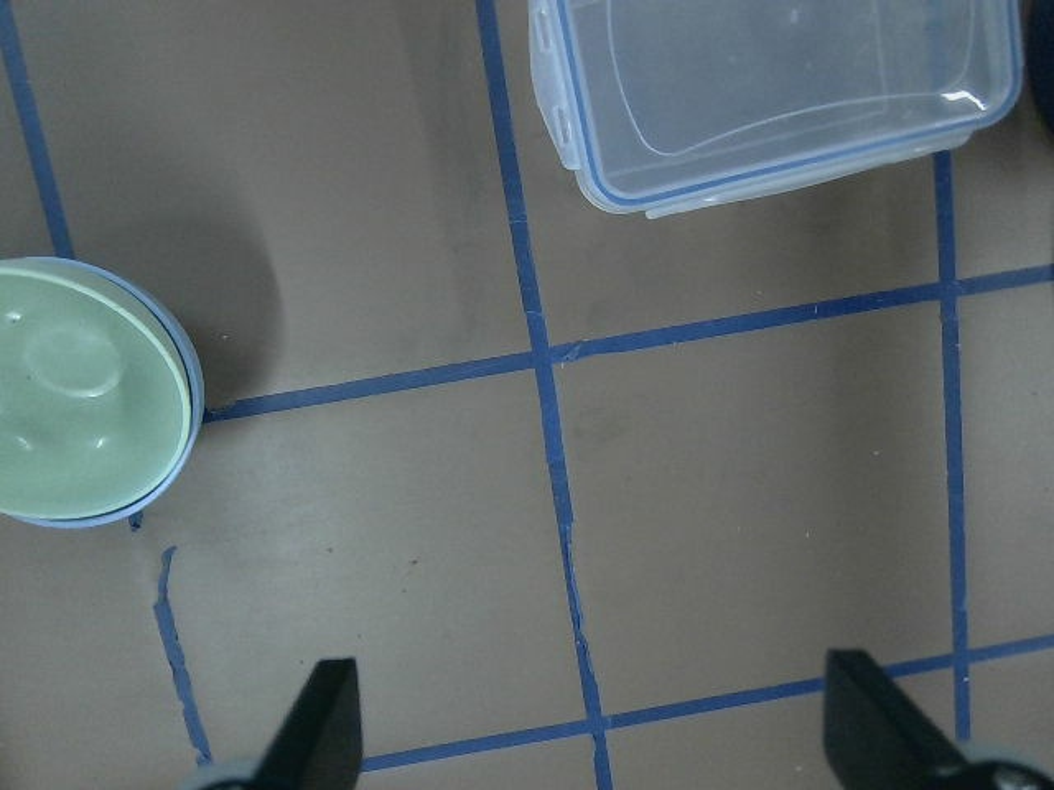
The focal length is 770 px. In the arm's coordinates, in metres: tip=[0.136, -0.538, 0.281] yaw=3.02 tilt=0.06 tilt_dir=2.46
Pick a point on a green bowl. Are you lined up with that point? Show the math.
Green bowl: pixel (93, 374)
Where the gripper would land: (527, 425)
Offset right in the image ≈ -0.234 m
Offset up in the image ≈ 0.040 m
Image right, in the arm's axes = (cos(yaw), sin(yaw)) = (cos(3.02), sin(3.02)) = (-0.993, 0.121)
Image up, in the arm's axes = (-sin(yaw), cos(yaw)) = (-0.121, -0.993)
Move = offset right × image right + offset up × image up = -0.234 × (-0.993, 0.121) + 0.040 × (-0.121, -0.993) = (0.228, -0.068) m
New position = tip + move = (0.136, -0.538) + (0.228, -0.068) = (0.364, -0.606) m
Distance to move = √(0.228² + (-0.068)²) = 0.238 m
Lined up (within 0.02 m)? 0.238 ≥ 0.02, so no
